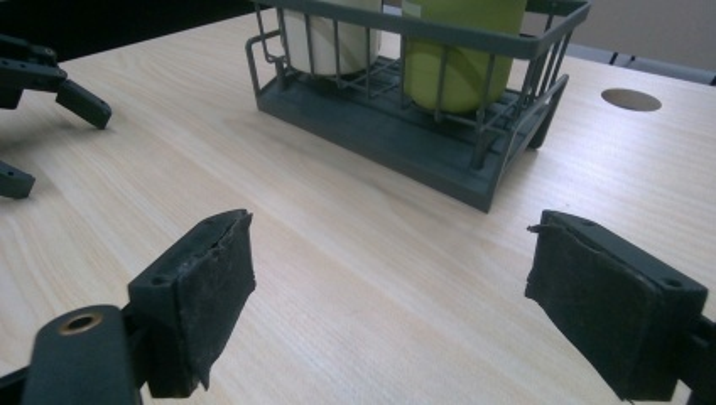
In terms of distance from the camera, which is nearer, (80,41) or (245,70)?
(245,70)

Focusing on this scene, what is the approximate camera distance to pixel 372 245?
213 mm

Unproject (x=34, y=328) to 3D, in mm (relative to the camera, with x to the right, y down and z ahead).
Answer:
(-157, 61, 178)

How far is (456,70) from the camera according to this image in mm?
206

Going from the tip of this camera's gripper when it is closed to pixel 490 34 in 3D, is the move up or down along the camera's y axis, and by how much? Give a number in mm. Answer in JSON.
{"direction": "up", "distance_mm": 86}

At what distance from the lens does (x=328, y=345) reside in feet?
0.55

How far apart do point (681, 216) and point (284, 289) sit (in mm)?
245

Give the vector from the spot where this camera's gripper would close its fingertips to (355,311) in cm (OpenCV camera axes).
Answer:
(-1.0, 4.7, 6.8)

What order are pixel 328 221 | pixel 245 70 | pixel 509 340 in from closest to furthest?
pixel 509 340, pixel 328 221, pixel 245 70

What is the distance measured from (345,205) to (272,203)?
0.05 meters

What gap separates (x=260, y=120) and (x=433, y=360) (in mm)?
249

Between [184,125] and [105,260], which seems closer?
[105,260]

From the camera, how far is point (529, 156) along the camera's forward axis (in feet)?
0.91

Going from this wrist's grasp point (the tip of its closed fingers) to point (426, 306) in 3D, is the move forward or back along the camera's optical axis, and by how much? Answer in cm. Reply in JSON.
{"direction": "forward", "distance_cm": 7.0}

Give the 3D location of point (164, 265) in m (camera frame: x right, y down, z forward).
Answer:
(-0.036, 0.012, 0.069)

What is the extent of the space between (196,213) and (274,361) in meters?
0.12

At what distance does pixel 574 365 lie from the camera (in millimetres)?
159

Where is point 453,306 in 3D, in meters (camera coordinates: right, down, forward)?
(0.048, 0.052, 0.182)

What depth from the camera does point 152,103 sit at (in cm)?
35.9

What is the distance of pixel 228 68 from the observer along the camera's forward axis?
422 mm

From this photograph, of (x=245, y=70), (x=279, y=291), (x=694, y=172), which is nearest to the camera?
(x=279, y=291)

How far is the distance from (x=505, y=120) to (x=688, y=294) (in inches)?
8.17

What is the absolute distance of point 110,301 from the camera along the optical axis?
0.19 m

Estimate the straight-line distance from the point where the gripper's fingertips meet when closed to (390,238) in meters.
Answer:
0.11

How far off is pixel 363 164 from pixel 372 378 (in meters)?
0.16

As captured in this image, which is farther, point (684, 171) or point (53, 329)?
point (684, 171)

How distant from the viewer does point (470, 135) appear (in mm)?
251
